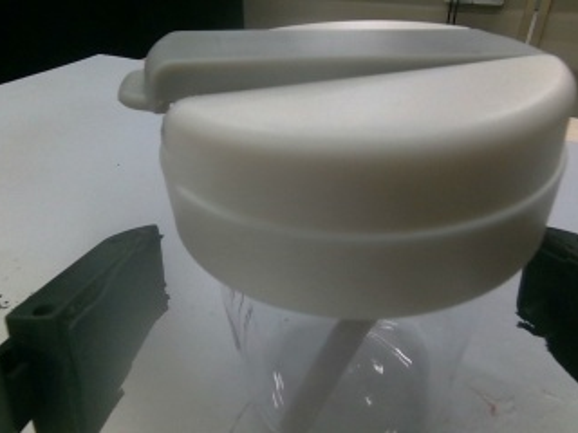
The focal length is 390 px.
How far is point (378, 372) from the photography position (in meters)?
0.146

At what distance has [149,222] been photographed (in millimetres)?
233

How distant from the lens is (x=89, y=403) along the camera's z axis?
0.208 feet

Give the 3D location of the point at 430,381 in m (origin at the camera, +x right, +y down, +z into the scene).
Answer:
(0.052, 0.061, 0.142)

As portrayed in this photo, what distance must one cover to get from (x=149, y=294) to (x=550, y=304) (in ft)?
0.259

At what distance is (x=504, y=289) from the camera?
0.570 feet

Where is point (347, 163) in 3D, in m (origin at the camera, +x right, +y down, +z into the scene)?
(0.007, -0.006, 0.044)

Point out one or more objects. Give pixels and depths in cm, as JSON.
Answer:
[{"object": "jar", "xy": [356, 190], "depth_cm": 4.5}]

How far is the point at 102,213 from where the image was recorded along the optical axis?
0.243 m

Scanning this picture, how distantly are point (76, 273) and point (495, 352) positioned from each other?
148 millimetres

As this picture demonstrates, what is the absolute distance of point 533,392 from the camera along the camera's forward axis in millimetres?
135

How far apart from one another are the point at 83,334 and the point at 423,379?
0.122m

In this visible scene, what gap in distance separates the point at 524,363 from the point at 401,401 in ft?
0.167

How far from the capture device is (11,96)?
0.432 meters

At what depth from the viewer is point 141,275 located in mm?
78

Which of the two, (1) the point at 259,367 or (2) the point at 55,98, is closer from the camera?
(1) the point at 259,367

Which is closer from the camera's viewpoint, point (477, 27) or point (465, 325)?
point (465, 325)

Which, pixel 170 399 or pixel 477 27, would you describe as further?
pixel 477 27
